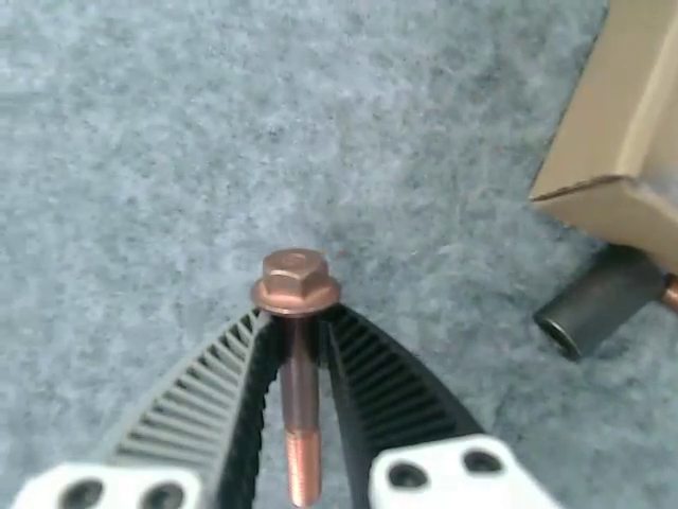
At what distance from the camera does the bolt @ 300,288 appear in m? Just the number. 0.111
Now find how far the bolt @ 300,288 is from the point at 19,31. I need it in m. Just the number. 0.137
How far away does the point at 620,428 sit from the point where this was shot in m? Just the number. 0.171
